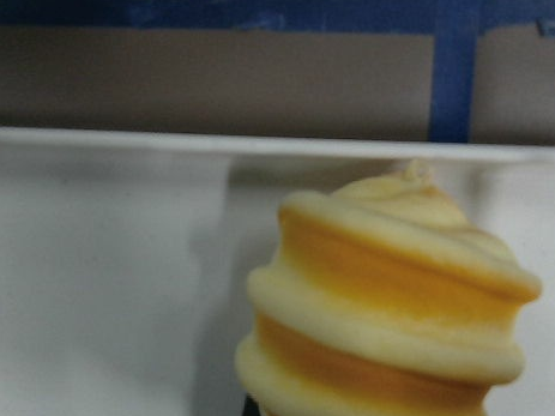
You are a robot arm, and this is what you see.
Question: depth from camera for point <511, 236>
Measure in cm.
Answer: 13.7 cm or so.

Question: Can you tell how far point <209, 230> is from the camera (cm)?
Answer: Close to 14.1 cm.

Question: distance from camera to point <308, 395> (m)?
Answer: Somewhere near 0.109 m.

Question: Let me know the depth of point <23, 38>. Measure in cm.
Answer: Roughly 13.3 cm from the viewpoint.

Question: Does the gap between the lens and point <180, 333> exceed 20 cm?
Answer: No.

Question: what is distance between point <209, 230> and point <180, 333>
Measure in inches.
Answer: Somewhere around 1.2 in.

